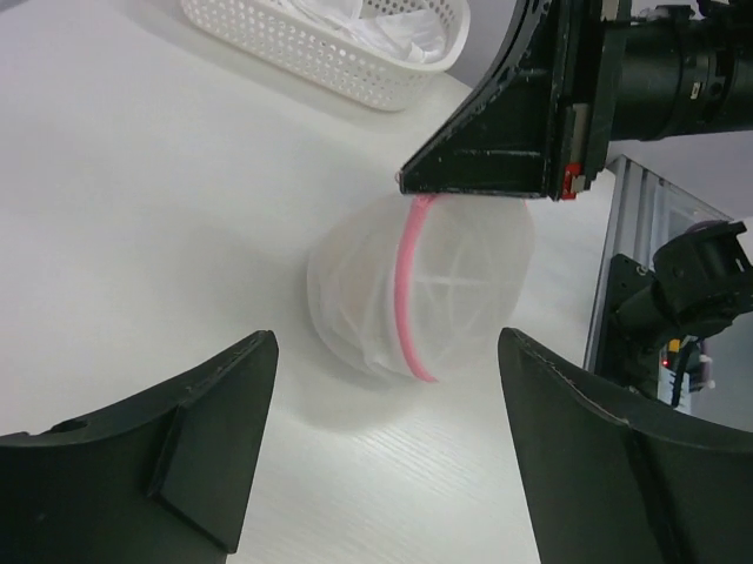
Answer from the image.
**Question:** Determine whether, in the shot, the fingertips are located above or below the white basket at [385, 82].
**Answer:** In the shot, the fingertips are below the white basket at [385, 82].

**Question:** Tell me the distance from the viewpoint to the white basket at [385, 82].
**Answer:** Approximately 51.9cm.

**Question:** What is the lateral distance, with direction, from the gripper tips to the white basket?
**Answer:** My estimate is 0.2cm to the left.

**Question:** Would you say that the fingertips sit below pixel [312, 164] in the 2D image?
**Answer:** Yes.

